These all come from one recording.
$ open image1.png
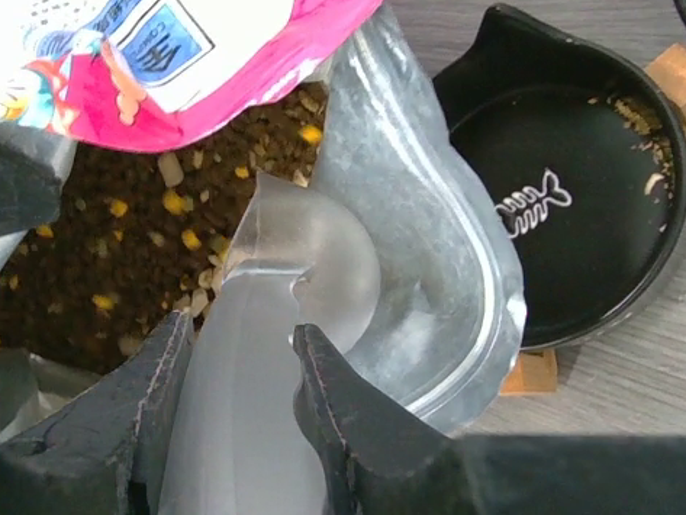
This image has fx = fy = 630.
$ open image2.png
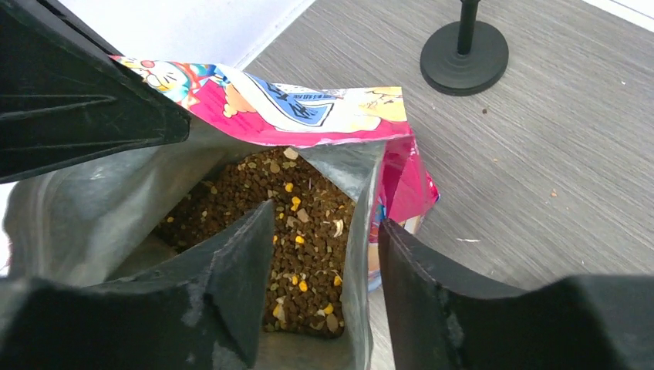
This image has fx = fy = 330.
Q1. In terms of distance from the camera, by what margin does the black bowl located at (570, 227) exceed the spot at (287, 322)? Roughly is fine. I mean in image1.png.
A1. 123 millimeters

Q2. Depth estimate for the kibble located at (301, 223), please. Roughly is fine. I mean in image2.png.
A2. 328 millimeters

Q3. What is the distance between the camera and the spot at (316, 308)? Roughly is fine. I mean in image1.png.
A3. 168 millimeters

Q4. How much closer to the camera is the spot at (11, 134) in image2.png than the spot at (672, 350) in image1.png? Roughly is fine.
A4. 151 millimeters

